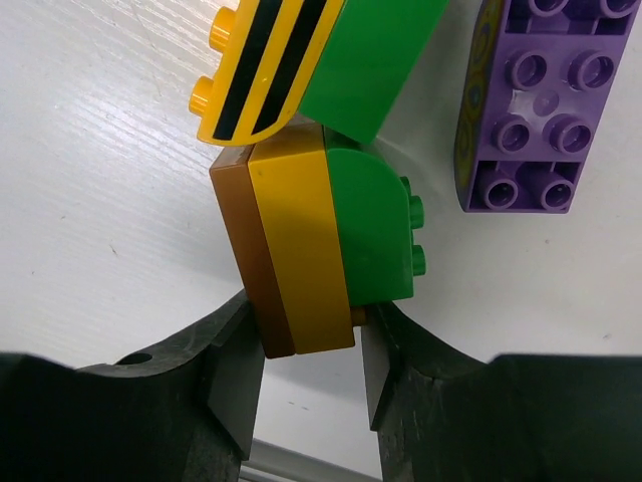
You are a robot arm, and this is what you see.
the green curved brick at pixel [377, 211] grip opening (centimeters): 2.4
